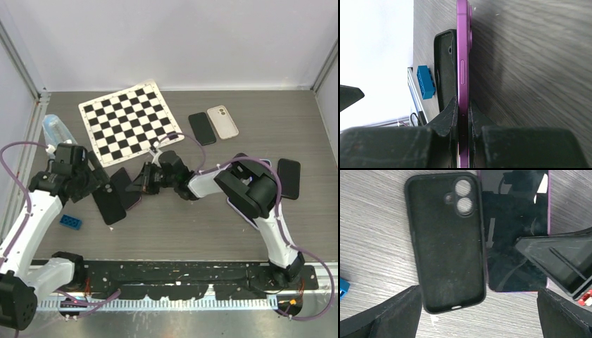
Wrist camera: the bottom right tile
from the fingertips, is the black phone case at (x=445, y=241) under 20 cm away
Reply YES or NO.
YES
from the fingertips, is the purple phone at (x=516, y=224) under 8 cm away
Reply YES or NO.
NO
